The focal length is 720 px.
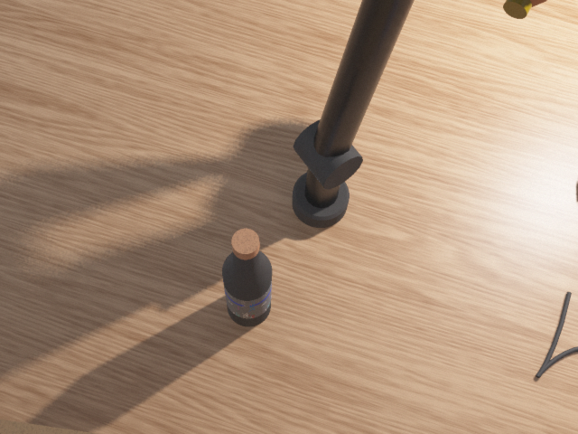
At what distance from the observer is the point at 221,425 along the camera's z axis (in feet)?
3.013

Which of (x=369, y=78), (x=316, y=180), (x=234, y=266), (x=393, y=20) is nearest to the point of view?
(x=393, y=20)

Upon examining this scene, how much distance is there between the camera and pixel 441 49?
3.856 ft

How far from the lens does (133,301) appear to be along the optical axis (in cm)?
98.2

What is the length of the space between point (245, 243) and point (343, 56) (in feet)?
0.739

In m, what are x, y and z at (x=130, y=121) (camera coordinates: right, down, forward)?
(-0.242, -0.146, 1.099)

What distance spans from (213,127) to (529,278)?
1.686 ft

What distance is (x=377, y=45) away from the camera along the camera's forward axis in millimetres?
716

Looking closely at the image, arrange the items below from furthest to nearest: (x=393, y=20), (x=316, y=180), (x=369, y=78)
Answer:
(x=316, y=180) → (x=369, y=78) → (x=393, y=20)

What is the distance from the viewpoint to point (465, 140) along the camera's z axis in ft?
3.627

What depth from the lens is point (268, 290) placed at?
2.889 feet

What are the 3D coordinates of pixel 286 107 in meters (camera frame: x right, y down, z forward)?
(-0.004, -0.171, 1.119)

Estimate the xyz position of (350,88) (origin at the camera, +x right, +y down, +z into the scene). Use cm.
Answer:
(6.7, -13.9, 77.5)

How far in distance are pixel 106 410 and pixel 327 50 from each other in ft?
2.119

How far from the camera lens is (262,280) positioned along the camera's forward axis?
0.840 m

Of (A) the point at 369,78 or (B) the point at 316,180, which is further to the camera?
(B) the point at 316,180

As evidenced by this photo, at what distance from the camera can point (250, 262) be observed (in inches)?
31.31

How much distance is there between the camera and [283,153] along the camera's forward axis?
42.73 inches

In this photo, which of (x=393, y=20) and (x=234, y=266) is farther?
(x=234, y=266)

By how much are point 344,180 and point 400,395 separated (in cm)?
29.1

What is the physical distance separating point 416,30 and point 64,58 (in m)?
0.573

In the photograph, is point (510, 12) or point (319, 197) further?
point (319, 197)

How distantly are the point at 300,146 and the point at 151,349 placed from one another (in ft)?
1.093
